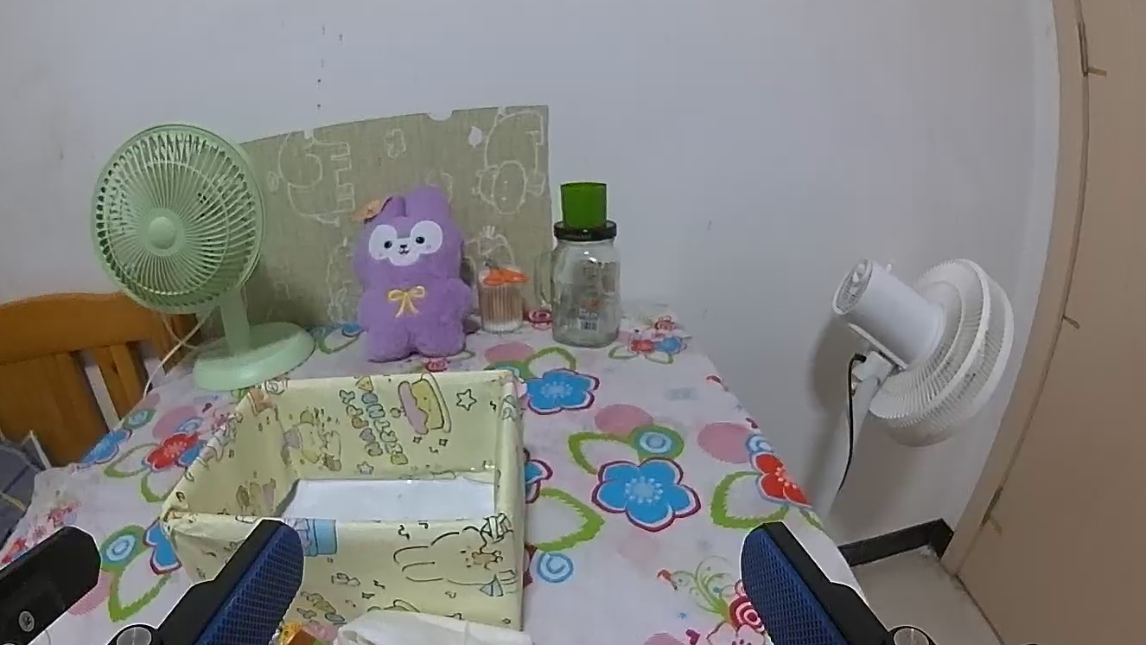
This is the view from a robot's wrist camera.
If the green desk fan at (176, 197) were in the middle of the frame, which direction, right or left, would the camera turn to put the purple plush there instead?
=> Right.
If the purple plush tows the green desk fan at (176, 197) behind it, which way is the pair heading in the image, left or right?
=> Right.
